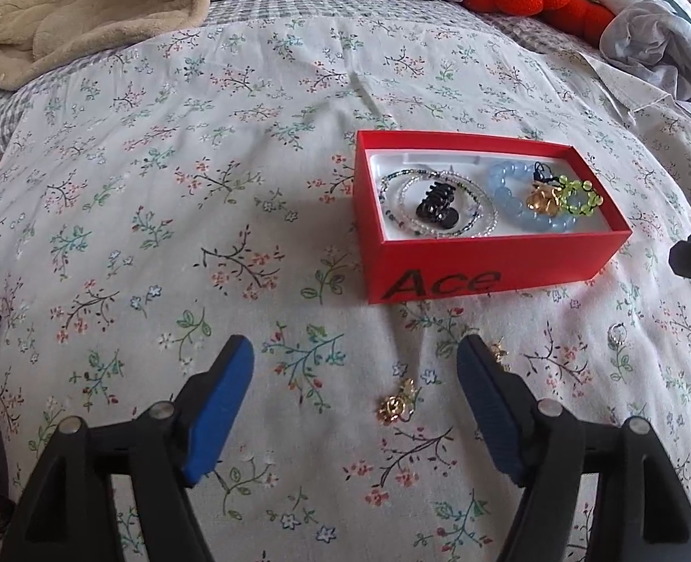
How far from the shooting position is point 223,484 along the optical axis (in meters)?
0.143

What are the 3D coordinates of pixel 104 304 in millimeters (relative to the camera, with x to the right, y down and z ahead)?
(-157, 19, 183)

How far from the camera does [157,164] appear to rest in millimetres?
257

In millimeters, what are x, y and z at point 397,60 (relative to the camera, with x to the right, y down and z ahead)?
(68, -285, 376)

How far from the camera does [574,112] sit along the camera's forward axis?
0.376m

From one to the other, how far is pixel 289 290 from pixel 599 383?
0.685 feet

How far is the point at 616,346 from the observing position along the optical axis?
0.602 ft

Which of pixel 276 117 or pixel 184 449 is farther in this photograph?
pixel 276 117

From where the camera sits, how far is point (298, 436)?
162mm

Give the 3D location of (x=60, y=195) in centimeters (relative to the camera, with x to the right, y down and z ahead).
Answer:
(-26.9, -7.4, 23.2)

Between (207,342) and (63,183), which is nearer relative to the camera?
(207,342)

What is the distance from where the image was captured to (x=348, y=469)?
6.00 inches

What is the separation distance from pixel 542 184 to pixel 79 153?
434 millimetres

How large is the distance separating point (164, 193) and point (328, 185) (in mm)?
134

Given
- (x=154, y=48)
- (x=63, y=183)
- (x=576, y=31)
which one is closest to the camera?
(x=63, y=183)

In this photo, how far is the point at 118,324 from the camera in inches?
7.08

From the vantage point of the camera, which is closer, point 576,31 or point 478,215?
point 478,215

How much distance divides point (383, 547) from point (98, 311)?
0.703 ft

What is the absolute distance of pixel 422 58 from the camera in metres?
0.378

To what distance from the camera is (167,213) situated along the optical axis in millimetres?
232

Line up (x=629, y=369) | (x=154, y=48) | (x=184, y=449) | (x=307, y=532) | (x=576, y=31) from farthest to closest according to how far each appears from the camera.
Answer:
(x=576, y=31) → (x=154, y=48) → (x=629, y=369) → (x=307, y=532) → (x=184, y=449)

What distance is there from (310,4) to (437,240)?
549 mm

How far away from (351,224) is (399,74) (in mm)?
271
